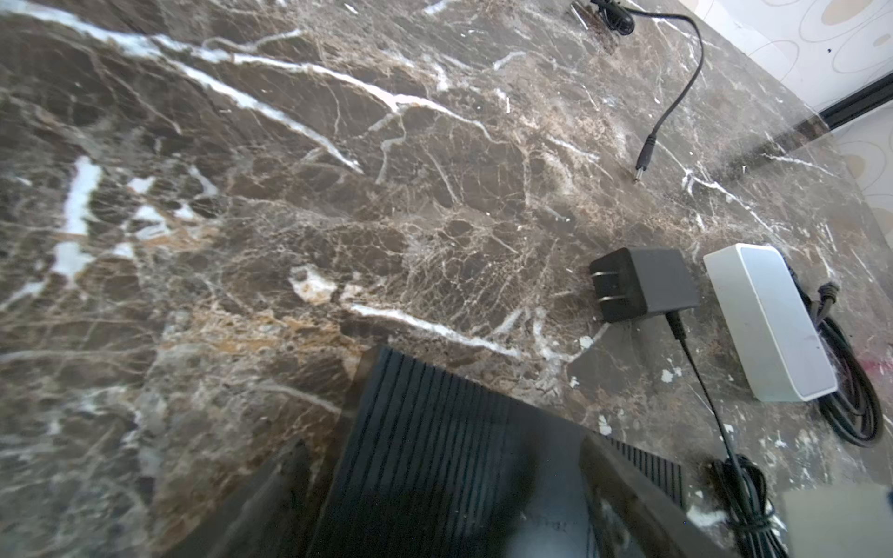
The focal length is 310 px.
Seen from the wrist camera, if the black adapter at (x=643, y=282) were carried over to a box held by the gripper, which way would the black adapter move, right or left?
1: right
2: left
Answer:
2
To close up the packing gap between the gripper and the black adapter, which direction should the black adapter be pushed, as seen from the camera, right or left?
1: left
2: right
Answer:
1
